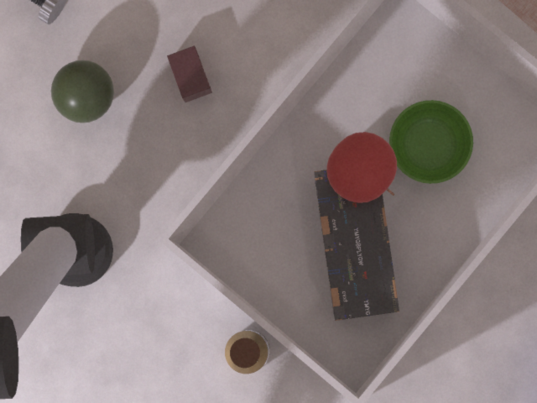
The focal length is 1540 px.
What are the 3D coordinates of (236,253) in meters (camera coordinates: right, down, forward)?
(-0.035, 0.055, 1.646)

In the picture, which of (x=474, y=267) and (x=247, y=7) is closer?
(x=474, y=267)

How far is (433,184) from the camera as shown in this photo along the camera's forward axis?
164.4 centimetres

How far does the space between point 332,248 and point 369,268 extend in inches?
1.70

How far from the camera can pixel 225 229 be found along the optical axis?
1.65m

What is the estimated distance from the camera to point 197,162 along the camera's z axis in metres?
1.66

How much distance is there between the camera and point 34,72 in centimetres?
167.1

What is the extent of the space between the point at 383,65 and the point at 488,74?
11.4 centimetres

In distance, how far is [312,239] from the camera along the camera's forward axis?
5.393 ft

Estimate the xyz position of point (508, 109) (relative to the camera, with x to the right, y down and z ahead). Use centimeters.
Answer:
(25.8, -9.8, 164.7)

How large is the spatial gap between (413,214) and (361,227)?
85mm

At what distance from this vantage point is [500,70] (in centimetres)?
165.1

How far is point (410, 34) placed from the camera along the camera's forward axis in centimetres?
165.7

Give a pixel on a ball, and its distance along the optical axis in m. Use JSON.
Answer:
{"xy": [82, 91], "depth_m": 1.601}

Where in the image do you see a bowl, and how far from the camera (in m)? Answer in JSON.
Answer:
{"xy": [431, 141], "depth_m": 1.643}

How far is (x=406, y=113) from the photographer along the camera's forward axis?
5.335 ft

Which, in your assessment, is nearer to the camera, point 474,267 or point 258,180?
point 474,267

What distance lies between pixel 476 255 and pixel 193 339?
32.1cm

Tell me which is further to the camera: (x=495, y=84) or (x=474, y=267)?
(x=495, y=84)
